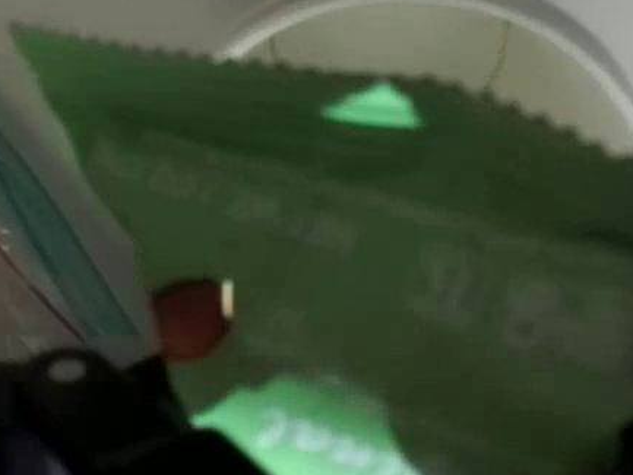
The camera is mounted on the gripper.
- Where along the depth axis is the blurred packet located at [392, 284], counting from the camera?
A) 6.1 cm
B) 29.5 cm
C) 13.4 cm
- C)
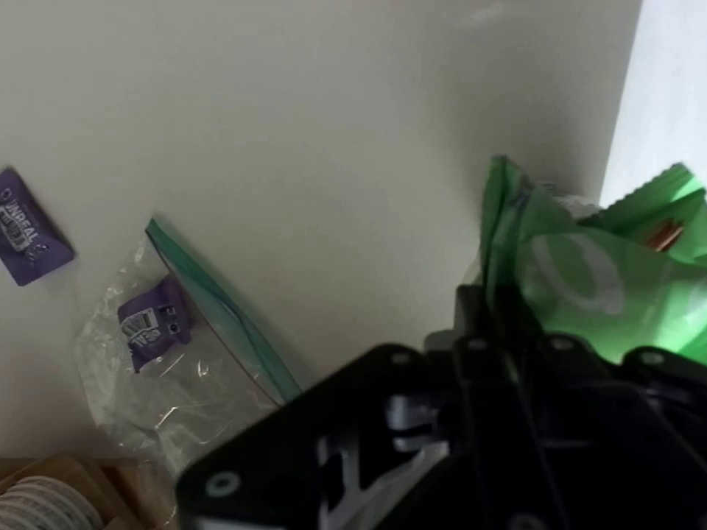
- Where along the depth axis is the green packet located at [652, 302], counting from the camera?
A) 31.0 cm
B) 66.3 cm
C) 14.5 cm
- C)
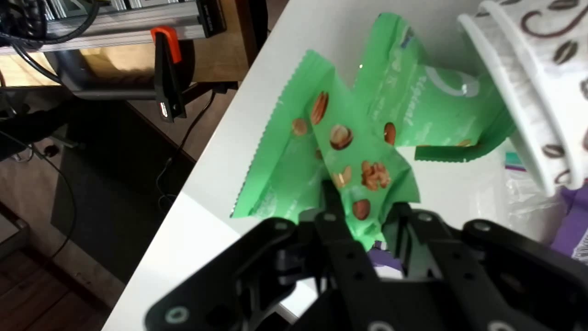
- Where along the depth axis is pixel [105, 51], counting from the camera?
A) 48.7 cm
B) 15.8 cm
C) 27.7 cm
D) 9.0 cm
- A)
